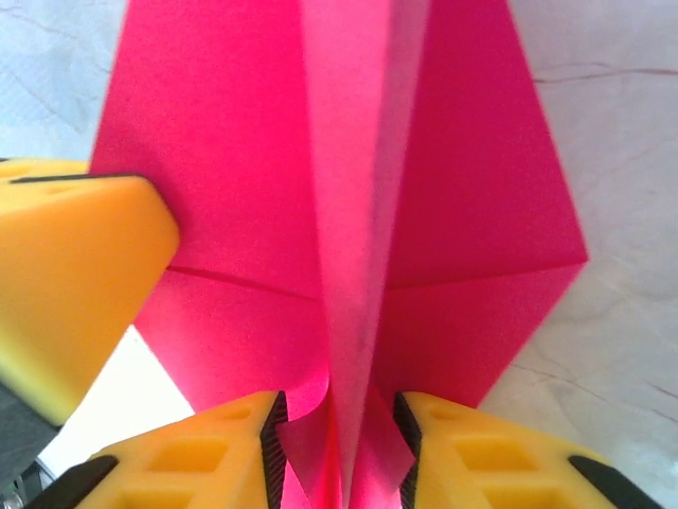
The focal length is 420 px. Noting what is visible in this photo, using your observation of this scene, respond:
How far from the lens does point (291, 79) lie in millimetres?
70

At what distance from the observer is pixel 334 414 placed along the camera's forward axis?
89 mm

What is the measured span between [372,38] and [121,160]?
51mm

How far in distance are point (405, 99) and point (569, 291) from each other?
0.140 ft

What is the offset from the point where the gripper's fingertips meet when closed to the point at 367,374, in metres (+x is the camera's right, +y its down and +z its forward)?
(0.005, -0.011, -0.008)

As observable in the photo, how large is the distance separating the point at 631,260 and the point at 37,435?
97 millimetres

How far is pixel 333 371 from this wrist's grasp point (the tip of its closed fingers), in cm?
1.1

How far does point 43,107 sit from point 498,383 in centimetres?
16.0

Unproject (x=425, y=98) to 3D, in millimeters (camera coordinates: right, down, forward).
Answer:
(15, -25, 66)

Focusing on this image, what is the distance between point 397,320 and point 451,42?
4.9 centimetres

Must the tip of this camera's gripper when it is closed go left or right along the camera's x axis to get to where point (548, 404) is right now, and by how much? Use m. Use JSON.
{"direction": "right", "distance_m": 0.039}

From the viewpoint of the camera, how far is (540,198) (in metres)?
0.067

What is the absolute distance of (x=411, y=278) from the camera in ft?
0.254

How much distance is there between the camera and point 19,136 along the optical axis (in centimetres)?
15.1

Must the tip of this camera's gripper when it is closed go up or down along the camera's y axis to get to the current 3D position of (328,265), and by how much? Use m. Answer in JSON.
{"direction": "up", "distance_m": 0.033}

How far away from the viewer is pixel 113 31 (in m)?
0.110

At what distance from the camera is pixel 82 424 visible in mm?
204

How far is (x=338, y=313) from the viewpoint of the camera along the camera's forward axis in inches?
3.35

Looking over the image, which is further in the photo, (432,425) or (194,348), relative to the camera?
(194,348)

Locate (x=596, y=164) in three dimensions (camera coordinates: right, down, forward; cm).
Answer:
(4.0, -1.4, 6.3)

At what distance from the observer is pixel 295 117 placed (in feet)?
0.237

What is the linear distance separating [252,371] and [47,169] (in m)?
0.061

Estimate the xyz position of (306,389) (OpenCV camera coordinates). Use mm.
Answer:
(-7, 32, 100)
